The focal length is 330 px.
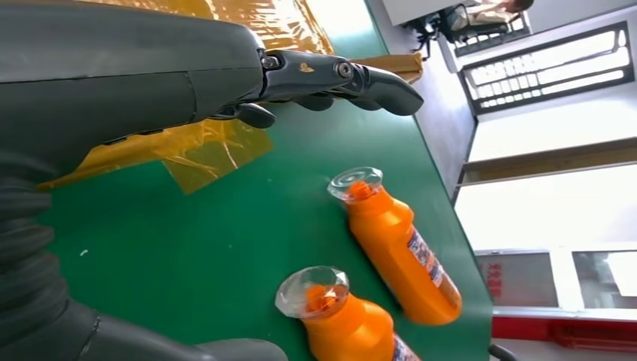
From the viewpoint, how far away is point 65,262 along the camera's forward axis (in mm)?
155
